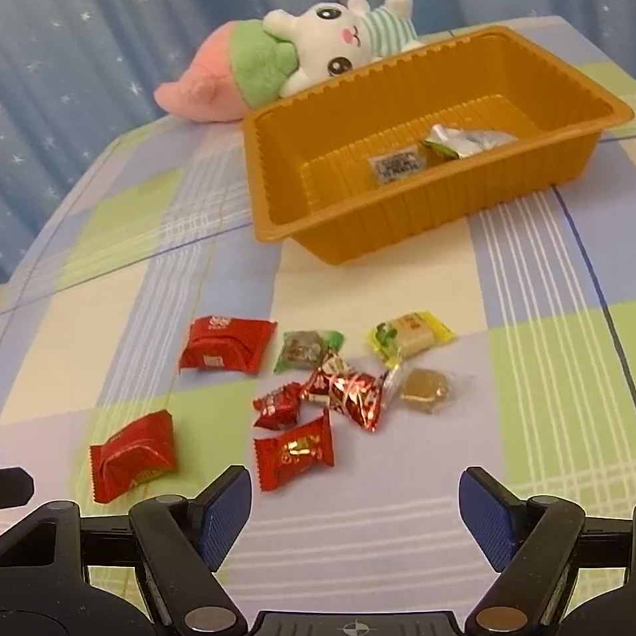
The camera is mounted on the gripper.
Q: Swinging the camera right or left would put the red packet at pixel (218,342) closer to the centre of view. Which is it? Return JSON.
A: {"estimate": "left"}
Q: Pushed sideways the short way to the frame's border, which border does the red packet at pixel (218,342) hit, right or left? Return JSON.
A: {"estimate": "left"}
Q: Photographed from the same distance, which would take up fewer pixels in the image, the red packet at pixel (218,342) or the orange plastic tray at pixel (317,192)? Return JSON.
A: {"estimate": "the red packet"}
